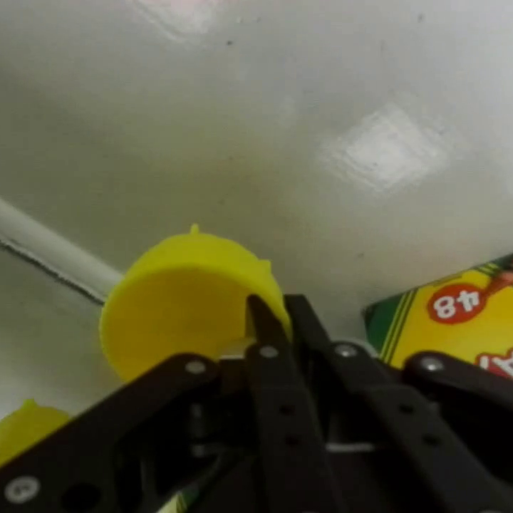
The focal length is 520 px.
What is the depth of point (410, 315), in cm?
20.8
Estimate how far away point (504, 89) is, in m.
0.17
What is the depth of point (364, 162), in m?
0.19
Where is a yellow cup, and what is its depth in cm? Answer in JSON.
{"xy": [182, 249], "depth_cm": 16.8}
